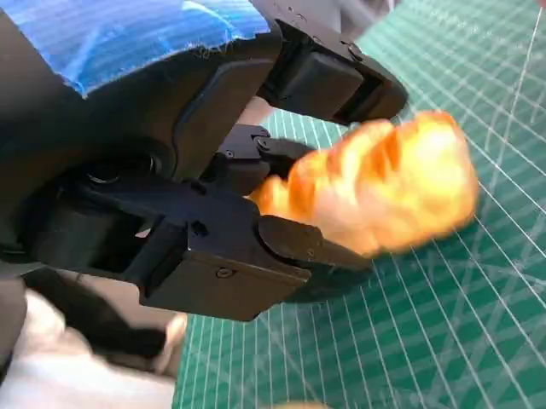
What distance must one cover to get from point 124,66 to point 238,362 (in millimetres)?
171

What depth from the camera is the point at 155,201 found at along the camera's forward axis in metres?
0.07

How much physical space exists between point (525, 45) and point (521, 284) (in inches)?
5.46

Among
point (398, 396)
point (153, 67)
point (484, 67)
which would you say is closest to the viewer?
point (153, 67)

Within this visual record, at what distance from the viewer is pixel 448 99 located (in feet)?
0.64

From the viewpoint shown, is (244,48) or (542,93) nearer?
(244,48)

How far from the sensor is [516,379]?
10.1 cm

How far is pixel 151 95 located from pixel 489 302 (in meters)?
0.13

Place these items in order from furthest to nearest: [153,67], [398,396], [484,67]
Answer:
1. [484,67]
2. [398,396]
3. [153,67]

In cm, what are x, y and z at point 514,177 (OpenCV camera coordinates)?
(10.2, -1.2, 13.9)

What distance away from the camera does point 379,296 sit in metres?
0.15

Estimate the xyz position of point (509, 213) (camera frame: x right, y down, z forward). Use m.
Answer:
(0.094, 0.003, 0.131)

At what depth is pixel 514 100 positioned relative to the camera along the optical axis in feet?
0.53

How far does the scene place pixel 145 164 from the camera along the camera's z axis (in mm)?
68

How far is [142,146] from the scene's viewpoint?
2.53 inches

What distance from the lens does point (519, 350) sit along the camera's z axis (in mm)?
104

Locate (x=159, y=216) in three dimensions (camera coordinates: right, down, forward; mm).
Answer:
(-22, 2, 64)

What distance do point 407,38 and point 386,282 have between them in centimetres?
21.6

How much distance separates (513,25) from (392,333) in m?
0.19

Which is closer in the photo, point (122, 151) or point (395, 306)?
point (122, 151)

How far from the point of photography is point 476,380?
10.7 cm

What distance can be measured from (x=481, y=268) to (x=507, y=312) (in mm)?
19
